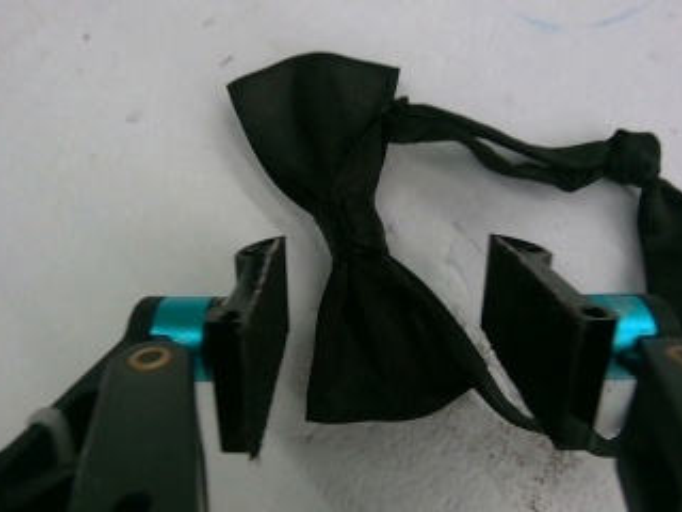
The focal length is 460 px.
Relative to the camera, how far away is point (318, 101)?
0.125 metres

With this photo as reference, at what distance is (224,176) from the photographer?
0.438ft

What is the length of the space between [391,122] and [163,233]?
2.77 inches

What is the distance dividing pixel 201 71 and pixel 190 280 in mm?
64

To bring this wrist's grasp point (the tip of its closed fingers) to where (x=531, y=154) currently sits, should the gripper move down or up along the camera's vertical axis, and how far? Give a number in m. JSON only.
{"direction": "up", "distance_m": 0.034}

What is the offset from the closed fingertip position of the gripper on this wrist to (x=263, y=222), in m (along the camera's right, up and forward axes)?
(-0.030, 0.016, 0.019)

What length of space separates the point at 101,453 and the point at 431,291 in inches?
3.48

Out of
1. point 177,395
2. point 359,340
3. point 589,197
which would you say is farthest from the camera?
point 589,197

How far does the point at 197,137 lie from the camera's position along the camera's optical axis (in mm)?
136

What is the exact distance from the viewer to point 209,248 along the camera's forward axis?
0.129 m

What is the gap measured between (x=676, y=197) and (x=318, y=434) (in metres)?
0.116

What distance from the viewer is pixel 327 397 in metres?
0.112

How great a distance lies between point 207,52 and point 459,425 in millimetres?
130

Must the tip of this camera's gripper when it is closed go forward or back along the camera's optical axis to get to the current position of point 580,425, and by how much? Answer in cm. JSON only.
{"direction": "back", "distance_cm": 4.0}

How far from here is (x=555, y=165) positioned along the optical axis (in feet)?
0.411

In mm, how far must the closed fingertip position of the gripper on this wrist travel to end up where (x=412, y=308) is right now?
11

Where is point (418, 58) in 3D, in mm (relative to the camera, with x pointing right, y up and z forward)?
(24, 61, 142)

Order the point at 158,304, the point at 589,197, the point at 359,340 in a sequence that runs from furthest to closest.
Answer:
the point at 589,197 → the point at 359,340 → the point at 158,304

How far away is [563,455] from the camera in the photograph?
0.120 m

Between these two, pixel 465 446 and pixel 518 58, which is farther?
pixel 518 58

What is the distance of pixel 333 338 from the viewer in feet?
0.379

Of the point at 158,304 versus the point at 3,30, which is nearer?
the point at 158,304

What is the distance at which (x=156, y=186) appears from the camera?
133 mm

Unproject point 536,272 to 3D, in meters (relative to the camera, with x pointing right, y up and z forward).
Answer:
(0.034, -0.003, 0.080)

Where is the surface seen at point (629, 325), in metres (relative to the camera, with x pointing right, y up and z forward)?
(0.047, -0.011, 0.076)

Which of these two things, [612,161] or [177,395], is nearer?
[177,395]

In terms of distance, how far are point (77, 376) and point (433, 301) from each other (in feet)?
0.312
